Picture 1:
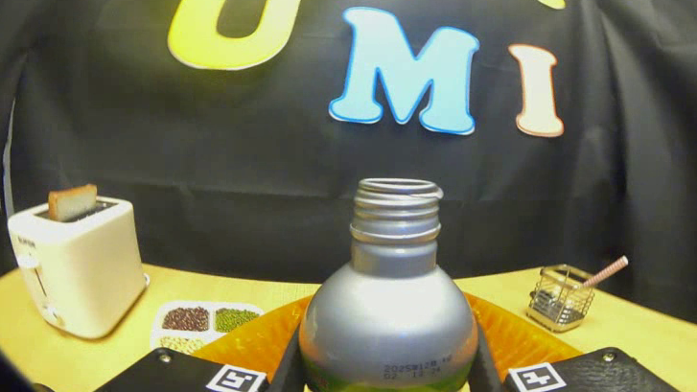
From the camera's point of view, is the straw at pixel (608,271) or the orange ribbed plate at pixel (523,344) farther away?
The straw, by depth.

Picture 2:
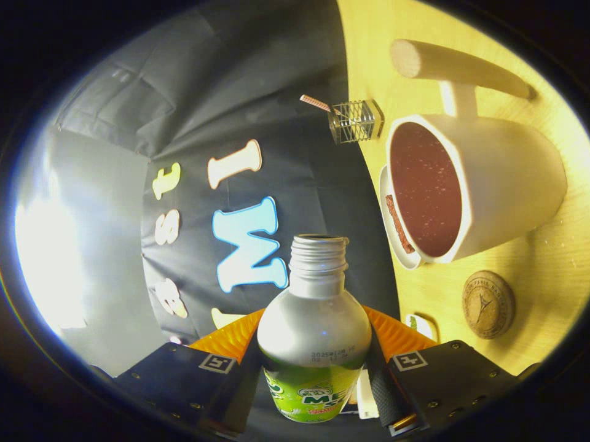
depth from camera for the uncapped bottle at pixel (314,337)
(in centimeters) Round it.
8cm.

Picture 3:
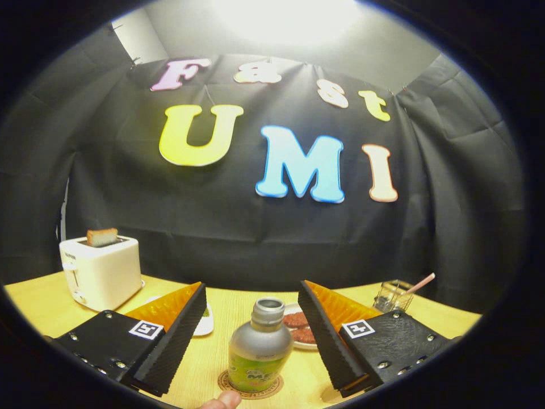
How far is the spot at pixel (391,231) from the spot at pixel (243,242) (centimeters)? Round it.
approx 64cm

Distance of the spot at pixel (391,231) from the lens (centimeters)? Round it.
Maybe 71cm.

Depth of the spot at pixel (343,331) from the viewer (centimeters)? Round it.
6cm, roughly.

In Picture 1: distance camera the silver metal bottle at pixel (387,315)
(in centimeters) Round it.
9cm, roughly.

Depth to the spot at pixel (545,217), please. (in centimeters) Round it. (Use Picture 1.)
It's about 73cm away.

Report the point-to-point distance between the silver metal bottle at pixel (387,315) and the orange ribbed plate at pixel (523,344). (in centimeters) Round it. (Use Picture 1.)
Straight line: 5cm.

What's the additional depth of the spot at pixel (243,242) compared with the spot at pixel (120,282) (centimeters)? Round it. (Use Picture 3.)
31cm behind.

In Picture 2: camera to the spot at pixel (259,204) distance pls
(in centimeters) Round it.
Roughly 73cm.

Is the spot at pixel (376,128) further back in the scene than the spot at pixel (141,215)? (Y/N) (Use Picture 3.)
Y

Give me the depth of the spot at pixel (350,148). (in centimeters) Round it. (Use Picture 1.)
Close to 61cm.

